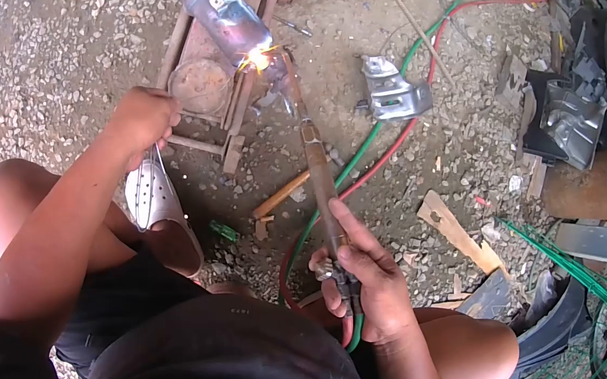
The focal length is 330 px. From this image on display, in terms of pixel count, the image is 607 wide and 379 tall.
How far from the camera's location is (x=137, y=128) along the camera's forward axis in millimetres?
328

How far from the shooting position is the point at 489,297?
35.94 inches

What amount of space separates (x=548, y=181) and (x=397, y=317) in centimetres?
94.5

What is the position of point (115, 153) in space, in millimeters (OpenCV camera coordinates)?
(-198, -39, 308)

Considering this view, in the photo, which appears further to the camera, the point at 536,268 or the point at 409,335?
the point at 536,268

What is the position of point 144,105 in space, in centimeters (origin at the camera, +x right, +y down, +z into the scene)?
(-18.0, -9.7, 33.8)

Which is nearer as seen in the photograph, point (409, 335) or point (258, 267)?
point (409, 335)

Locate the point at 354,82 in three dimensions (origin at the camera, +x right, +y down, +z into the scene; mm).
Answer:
(141, -286, 853)

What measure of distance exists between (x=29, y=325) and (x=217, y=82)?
1.691 feet

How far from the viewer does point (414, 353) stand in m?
0.349

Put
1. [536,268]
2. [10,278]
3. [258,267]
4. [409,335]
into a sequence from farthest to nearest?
[536,268], [258,267], [409,335], [10,278]

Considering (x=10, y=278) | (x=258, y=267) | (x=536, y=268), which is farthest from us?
(x=536, y=268)

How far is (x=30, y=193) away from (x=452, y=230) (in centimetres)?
97.9

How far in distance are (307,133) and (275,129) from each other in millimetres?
376

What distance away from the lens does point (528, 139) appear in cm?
87.5

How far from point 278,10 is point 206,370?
85.4 centimetres

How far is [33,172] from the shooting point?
0.308 m

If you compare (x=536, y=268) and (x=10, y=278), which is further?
(x=536, y=268)

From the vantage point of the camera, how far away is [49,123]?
2.245 ft

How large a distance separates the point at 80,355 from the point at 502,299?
114.6cm

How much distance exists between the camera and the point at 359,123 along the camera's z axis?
2.804ft

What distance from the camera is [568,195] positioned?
856 millimetres

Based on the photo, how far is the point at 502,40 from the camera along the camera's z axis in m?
0.984
